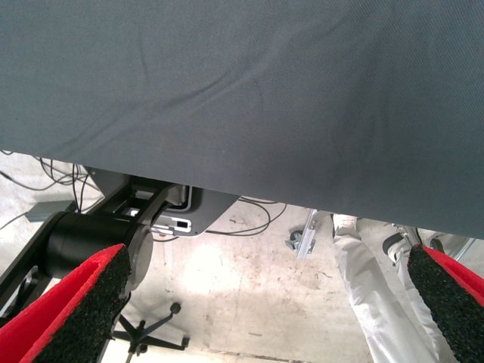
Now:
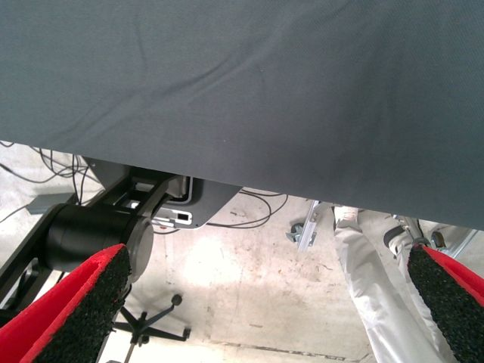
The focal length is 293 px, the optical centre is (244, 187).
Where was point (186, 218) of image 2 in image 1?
[185, 225]
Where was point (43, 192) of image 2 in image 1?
[42, 199]
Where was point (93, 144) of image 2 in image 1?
[96, 154]
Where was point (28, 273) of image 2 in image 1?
[28, 281]
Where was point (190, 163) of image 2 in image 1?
[190, 173]
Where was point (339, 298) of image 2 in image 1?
[338, 306]
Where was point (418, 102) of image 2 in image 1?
[410, 114]
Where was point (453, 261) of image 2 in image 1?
on the gripper
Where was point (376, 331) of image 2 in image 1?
[376, 339]
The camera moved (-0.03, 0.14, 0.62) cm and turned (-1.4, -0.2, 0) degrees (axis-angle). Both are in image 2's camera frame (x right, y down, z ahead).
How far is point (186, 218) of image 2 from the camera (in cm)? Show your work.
Same point in image 1: (185, 225)
Lens distortion: small
With the camera's turn undone = (185, 225) rotated by (1.4, 0.2, 0) degrees = (186, 218)
Shift in x = 186 - 186 = 0 px, too small to triangulate
Depth by eye ≈ 102.8 cm
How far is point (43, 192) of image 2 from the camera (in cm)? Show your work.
Same point in image 1: (42, 199)
Lens distortion: small
With the camera's turn undone = (42, 199) rotated by (1.4, 0.2, 0) degrees = (44, 192)
Shift in x = 44 - 43 = 1 px, too small to triangulate
Depth by eye ≈ 143.9 cm
